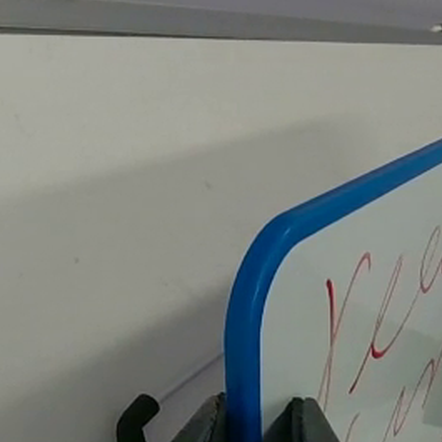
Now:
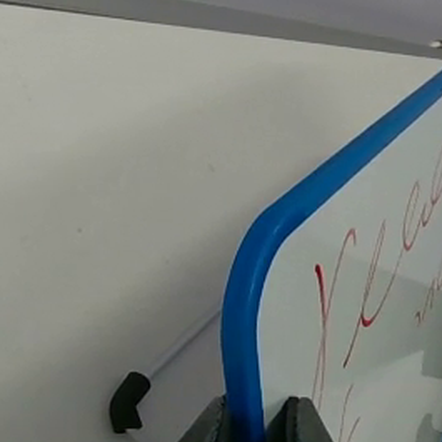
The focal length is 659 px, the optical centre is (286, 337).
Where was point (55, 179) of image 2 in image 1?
[53, 210]
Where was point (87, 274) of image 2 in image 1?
[88, 305]
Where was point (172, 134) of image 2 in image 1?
[169, 152]
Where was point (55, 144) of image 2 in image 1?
[51, 174]
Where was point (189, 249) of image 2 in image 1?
[190, 270]
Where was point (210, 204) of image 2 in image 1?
[210, 221]
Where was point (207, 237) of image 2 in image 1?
[208, 256]
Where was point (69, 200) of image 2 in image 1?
[67, 231]
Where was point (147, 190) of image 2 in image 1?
[145, 213]
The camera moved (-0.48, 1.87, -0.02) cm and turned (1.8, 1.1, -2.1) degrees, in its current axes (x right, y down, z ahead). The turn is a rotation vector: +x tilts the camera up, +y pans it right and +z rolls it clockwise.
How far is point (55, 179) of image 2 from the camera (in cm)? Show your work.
In image 1: (53, 210)
Lens distortion: small
Without the rotation = (53, 210) rotated by (-1.8, -1.1, 2.1) degrees = (45, 222)
Shift in y = 222 − 179 = 43 px
Pixels from centre = 222 − 337 = -115 px
Depth = (focal length × move down − pixels from centre × move ahead) ÷ shift = (659 × 1.87 − (-115) × (-0.02)) ÷ 43 = (1232.33 − 2.3) ÷ 43 = 1230.03 ÷ 43 = 28.6 cm
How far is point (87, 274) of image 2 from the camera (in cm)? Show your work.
In image 1: (88, 305)
Lens distortion: small
Without the rotation = (88, 305) rotated by (-1.8, -1.1, 2.1) degrees = (75, 318)
Shift in y = 318 − 274 = 44 px
Pixels from centre = 318 − 337 = -19 px
Depth = (focal length × move down − pixels from centre × move ahead) ÷ shift = (659 × 1.87 − (-19) × (-0.02)) ÷ 44 = (1232.33 − 0.38) ÷ 44 = 1231.95 ÷ 44 = 28.0 cm
